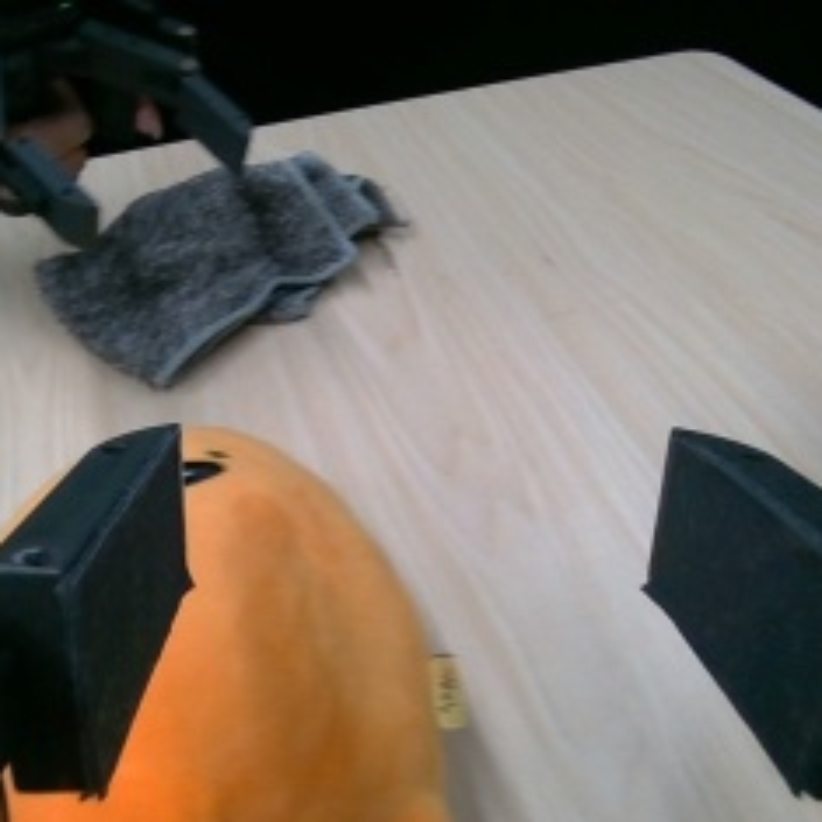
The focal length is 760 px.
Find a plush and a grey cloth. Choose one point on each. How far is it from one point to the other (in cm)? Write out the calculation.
Plush: pixel (281, 746), depth ≈ 14.8 cm
Grey cloth: pixel (218, 253), depth ≈ 38.4 cm
Gap across the image ≈ 15.6 cm
Depth gap = 38.4 − 14.8 = 23.6 cm
Total distance = √(gap across the image² + depth gap²) = √(15.6² + 23.6²) = 28.3 cm
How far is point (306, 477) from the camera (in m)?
0.22
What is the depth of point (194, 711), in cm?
14.3
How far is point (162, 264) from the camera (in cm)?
37.7
